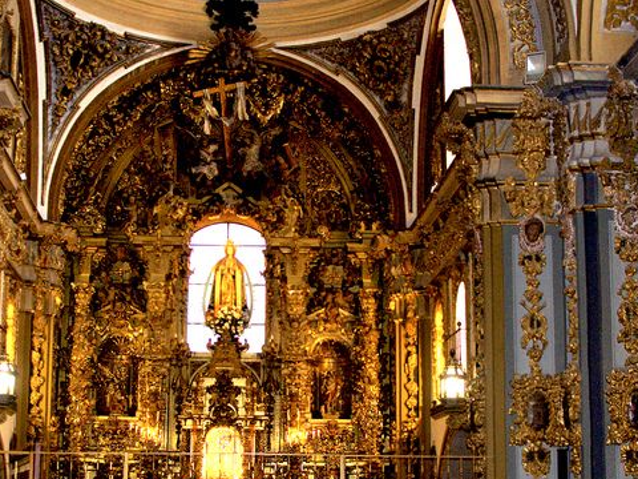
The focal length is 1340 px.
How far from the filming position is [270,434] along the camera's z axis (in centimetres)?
2383

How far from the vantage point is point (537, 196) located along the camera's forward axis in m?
14.7

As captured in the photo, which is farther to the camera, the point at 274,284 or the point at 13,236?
the point at 274,284

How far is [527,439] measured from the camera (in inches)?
562

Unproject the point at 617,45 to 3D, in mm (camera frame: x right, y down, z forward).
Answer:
(3066, -1990, 13947)

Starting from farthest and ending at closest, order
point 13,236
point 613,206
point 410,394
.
point 410,394
point 13,236
point 613,206

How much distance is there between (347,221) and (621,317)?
12215 millimetres

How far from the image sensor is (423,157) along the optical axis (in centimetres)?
2303

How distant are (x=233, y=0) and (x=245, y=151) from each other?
3144 mm

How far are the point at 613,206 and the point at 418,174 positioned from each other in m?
10.2

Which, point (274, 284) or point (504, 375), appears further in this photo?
point (274, 284)

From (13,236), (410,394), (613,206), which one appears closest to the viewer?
(613,206)

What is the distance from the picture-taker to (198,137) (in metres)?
24.6

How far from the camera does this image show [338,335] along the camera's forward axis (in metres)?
24.4

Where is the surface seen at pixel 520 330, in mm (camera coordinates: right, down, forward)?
(2207, 999, 14859)

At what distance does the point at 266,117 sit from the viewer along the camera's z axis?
2416cm

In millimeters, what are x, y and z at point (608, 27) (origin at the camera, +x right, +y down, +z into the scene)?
(2957, -2171, 13880)

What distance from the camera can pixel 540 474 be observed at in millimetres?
14254

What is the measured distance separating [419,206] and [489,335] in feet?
27.7

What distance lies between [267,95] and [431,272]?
15.7 ft

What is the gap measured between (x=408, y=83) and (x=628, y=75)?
10.3 m

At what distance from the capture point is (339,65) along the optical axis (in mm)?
23610

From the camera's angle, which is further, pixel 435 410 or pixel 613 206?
pixel 435 410
